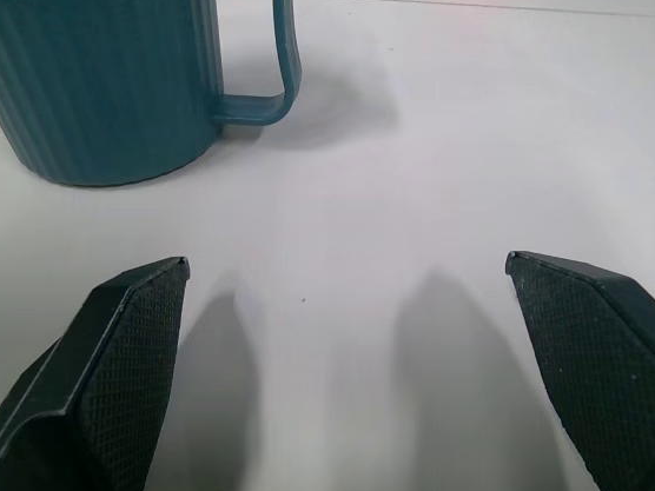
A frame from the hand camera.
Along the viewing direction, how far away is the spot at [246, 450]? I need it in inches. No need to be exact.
4 inches.
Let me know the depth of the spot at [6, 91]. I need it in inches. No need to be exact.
5 inches.
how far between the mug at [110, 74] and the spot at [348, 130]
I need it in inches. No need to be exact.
3 inches.
